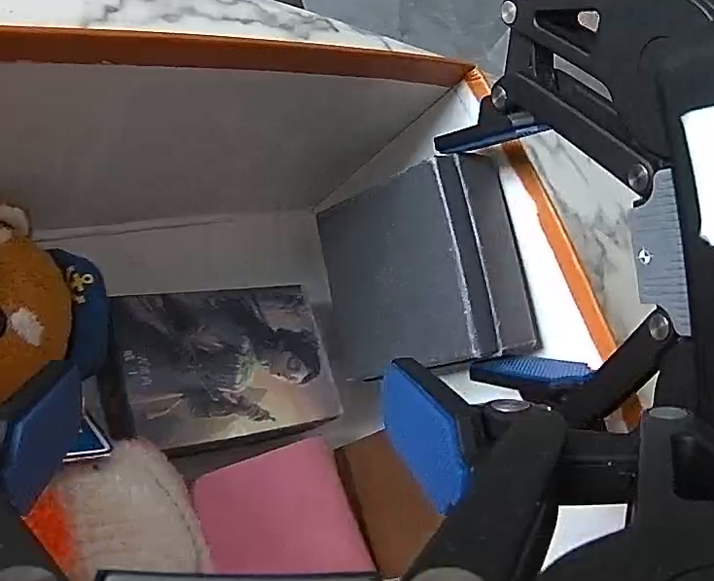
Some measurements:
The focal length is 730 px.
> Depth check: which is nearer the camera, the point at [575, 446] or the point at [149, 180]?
point at [575, 446]
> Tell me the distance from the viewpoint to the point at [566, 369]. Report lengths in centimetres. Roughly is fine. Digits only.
26
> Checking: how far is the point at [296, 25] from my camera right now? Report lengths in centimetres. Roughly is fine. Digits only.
39
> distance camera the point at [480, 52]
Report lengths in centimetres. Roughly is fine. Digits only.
141
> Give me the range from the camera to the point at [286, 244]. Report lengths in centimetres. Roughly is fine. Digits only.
31
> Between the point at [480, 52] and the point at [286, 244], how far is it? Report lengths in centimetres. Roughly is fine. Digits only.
123
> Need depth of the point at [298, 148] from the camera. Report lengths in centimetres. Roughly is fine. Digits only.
26
